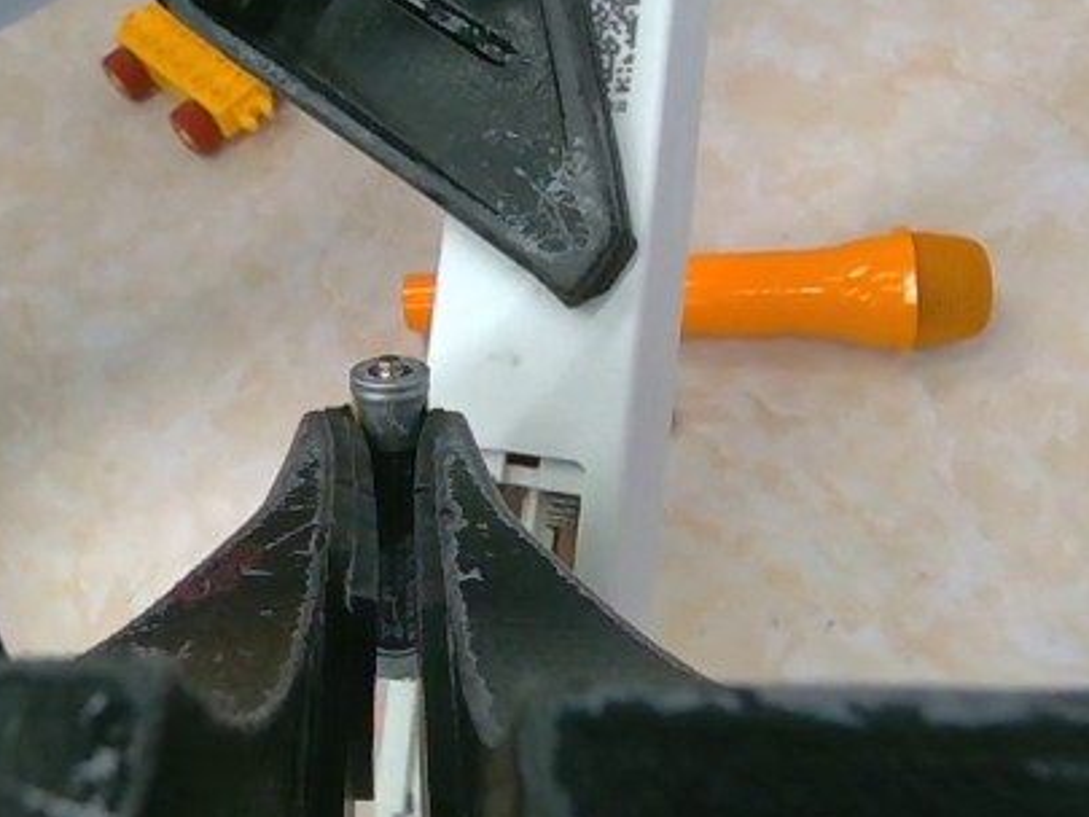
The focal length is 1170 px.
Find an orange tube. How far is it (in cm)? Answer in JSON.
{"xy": [891, 291], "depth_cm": 44.2}
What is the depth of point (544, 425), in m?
0.172
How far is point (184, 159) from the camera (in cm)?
60.1
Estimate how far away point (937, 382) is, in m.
0.463
